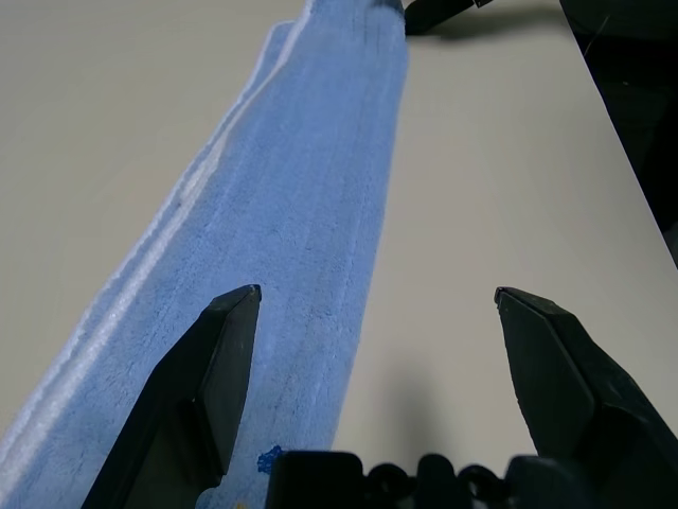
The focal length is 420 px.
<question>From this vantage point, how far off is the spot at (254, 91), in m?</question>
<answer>Roughly 0.28 m.</answer>
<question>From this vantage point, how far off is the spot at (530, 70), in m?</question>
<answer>Roughly 0.32 m.</answer>
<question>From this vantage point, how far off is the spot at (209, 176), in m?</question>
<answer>Roughly 0.23 m.</answer>
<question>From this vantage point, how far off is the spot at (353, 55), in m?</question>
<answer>Roughly 0.32 m.</answer>
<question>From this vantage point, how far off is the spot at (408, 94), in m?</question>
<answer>Roughly 0.29 m.</answer>
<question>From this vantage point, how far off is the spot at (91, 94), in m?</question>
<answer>Roughly 0.27 m.</answer>
